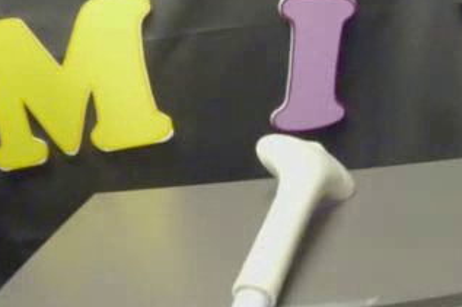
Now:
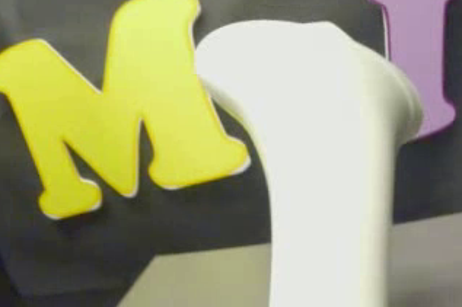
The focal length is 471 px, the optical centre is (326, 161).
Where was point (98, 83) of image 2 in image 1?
[60, 60]
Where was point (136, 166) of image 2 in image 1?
[80, 130]
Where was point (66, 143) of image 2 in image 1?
[25, 106]
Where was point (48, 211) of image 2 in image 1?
[0, 163]
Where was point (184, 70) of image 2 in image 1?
[131, 57]
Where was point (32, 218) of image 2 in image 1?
out of view
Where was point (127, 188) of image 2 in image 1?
[70, 148]
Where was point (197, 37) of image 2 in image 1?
[144, 31]
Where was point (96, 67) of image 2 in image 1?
[61, 47]
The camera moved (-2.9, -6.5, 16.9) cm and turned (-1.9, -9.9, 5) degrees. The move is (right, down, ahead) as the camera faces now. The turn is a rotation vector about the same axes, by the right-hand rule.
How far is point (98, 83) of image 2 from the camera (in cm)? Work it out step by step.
Match in image 1: (60, 60)
Lens distortion: too large to triangulate
Depth: about 62.0 cm
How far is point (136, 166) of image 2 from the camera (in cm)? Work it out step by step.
Match in image 1: (80, 130)
Lens distortion: too large to triangulate
Depth: about 66.0 cm
